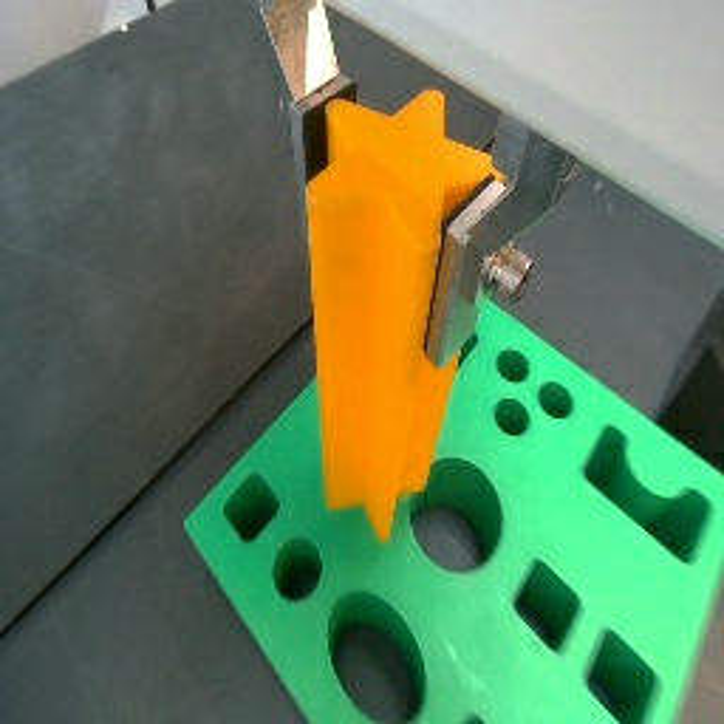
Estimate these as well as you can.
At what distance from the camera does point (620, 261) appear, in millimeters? 415 mm
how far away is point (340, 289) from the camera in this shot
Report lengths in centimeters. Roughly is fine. 13 cm
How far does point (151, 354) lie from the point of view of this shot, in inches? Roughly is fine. 12 in
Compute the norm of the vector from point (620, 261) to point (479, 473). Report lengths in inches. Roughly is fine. 10 in
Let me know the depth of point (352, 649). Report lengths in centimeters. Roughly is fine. 26 cm
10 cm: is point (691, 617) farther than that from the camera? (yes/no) Yes
